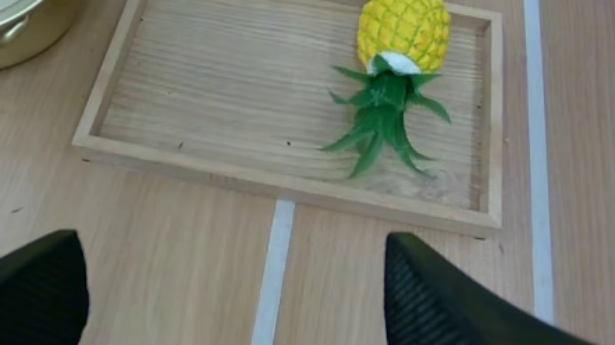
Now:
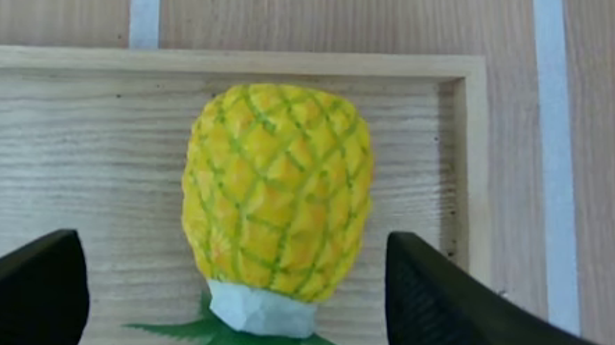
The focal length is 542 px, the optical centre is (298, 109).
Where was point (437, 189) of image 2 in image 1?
[472, 77]
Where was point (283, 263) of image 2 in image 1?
[415, 42]
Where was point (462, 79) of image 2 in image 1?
[489, 23]
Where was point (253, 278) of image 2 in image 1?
[400, 48]
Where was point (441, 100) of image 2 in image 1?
[477, 38]
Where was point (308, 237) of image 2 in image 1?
[426, 35]
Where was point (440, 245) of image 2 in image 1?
[473, 102]
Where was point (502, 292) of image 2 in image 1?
[505, 138]
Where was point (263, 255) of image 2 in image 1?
[407, 36]
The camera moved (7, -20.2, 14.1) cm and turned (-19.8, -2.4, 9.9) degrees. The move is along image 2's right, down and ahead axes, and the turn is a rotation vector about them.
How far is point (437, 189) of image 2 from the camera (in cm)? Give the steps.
Same point in image 1: (472, 77)
Lens distortion: small
Corrected for the turn = (472, 77) rotated by (19.8, 2.4, -9.9) degrees = (489, -161)
Parallax in y = -161 − 189 = -350 px
Pixels from centre = -161 − 109 = -270 px
Depth = (focal length × move down − pixels from centre × move ahead) ÷ parallax = (542 × (-20.2) − (-270) × 14.1) ÷ (-350) = (-10948.4 − (-3807)) ÷ (-350) = -7141.4 ÷ (-350) = 20.4 cm
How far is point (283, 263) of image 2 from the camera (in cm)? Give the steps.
Same point in image 1: (415, 42)
Lens distortion: small
Corrected for the turn = (415, 42) rotated by (19.8, 2.4, -9.9) degrees = (422, -191)
Parallax in y = -191 − 263 = -454 px
Pixels from centre = -191 − 109 = -300 px
Depth = (focal length × move down − pixels from centre × move ahead) ÷ parallax = (542 × (-20.2) − (-300) × 14.1) ÷ (-454) = (-10948.4 − (-4230)) ÷ (-454) = -6718.4 ÷ (-454) = 14.8 cm
